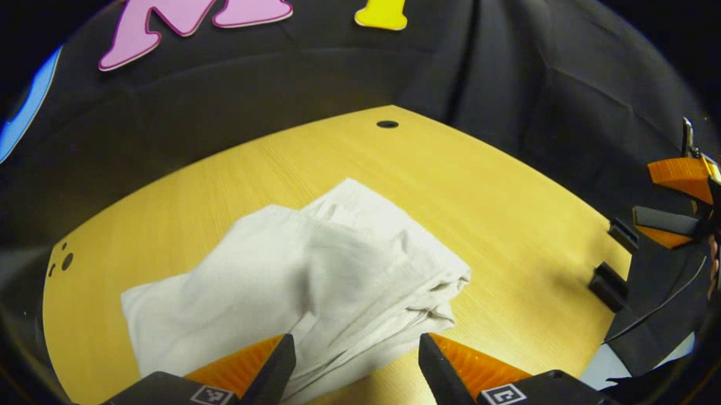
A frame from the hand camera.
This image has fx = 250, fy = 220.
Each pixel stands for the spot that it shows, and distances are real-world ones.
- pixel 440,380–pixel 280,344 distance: 9.3 centimetres
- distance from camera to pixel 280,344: 11.8 centimetres
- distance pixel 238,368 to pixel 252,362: 1.0 centimetres
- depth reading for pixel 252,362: 9.2 centimetres
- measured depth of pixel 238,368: 8.3 centimetres
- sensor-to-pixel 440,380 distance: 8.7 centimetres
